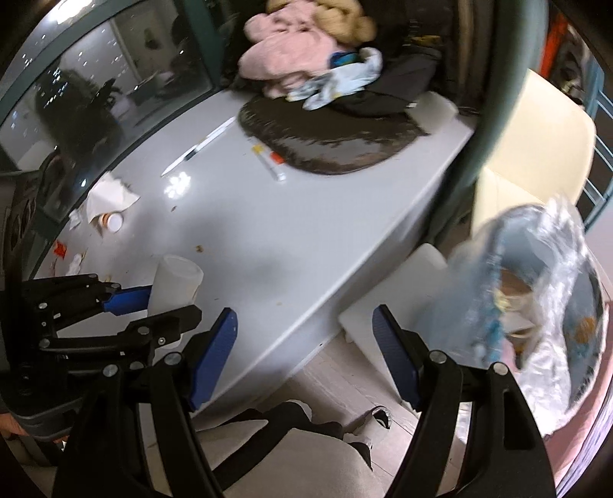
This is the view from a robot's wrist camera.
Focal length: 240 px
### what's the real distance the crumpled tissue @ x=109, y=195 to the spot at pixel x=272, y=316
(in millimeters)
My estimate is 507 mm.

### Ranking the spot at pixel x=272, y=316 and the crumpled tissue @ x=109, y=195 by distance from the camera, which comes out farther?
The crumpled tissue @ x=109, y=195 is further away.

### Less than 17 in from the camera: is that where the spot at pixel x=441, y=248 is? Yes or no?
no

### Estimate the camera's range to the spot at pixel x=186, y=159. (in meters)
0.472 m, roughly.

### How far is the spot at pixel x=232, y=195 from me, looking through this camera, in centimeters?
Roughly 38.5 cm from the viewpoint.

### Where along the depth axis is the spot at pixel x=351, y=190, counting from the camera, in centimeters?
That's 34.9 cm.

